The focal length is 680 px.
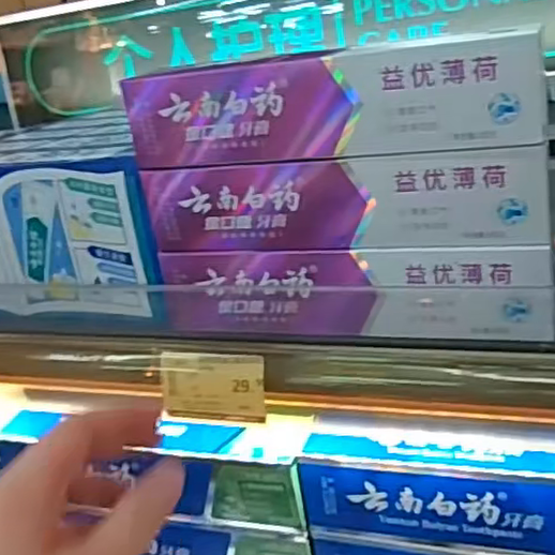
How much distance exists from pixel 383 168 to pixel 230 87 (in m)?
0.09

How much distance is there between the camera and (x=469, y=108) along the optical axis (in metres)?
0.29

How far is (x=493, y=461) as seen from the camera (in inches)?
14.96

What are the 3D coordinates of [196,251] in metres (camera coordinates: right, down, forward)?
(-0.044, -0.016, 0.388)

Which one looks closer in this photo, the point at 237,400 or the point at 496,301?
the point at 496,301

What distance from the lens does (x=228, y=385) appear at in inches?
15.43

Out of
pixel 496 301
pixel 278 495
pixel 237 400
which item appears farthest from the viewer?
pixel 278 495

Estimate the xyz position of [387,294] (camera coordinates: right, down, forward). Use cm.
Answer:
(5.7, 0.8, 34.7)

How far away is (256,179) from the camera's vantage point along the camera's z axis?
352mm

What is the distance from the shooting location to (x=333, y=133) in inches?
12.71

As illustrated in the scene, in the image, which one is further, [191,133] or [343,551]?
[343,551]

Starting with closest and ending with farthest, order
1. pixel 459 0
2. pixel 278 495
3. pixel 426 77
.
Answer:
pixel 426 77, pixel 278 495, pixel 459 0

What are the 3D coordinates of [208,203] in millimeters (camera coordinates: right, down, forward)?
(-36, -41, 369)

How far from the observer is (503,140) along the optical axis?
293 millimetres

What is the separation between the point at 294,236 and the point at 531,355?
135 mm

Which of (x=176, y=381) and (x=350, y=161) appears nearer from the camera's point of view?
(x=350, y=161)

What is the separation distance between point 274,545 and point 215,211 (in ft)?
0.74

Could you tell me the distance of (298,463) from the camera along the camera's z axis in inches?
16.49

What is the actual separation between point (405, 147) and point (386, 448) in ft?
0.61

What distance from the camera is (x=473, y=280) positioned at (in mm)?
326

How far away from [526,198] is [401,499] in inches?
7.72

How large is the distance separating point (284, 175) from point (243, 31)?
0.48 meters

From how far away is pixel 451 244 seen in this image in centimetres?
32.4
